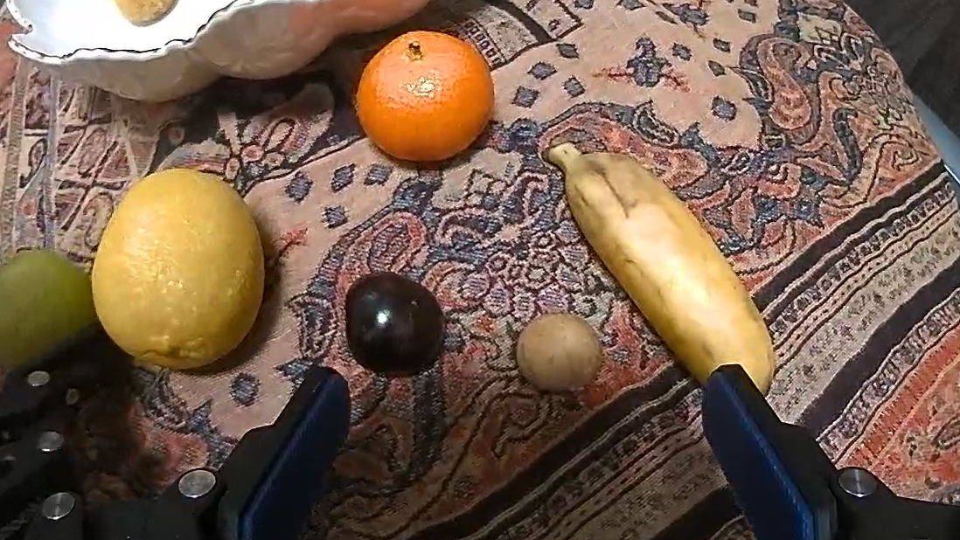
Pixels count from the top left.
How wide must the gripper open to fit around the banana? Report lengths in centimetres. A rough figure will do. 3cm
